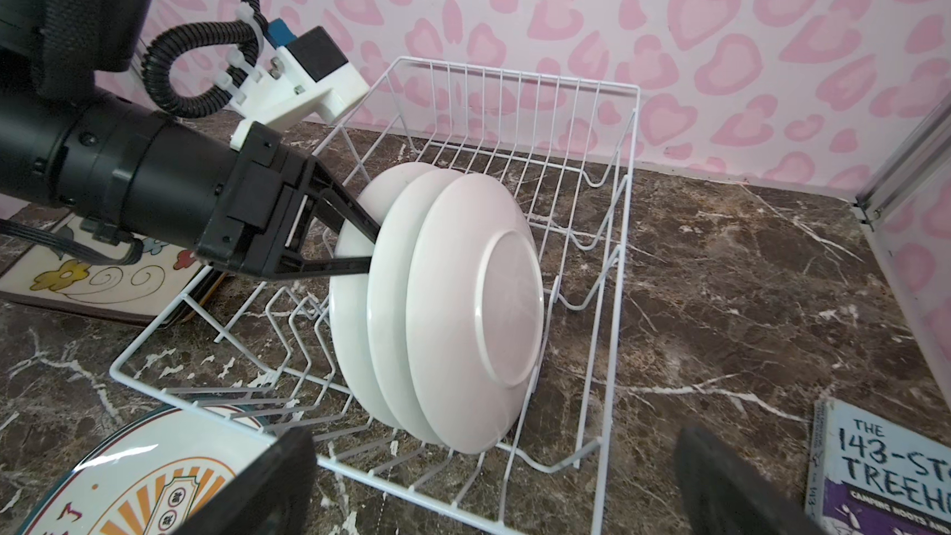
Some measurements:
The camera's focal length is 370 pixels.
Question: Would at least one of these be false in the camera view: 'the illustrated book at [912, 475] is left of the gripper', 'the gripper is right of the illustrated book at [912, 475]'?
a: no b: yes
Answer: b

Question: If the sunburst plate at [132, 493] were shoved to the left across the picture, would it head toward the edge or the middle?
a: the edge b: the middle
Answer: a

